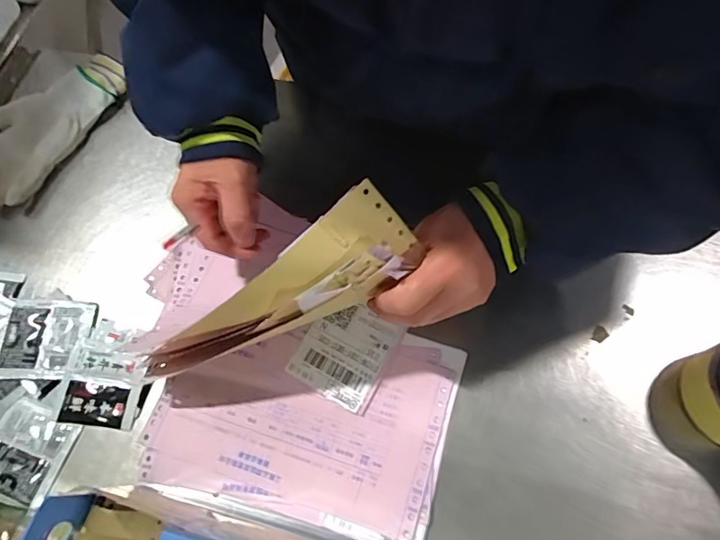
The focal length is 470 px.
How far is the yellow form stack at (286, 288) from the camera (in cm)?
34.0
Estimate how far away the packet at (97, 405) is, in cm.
40.6
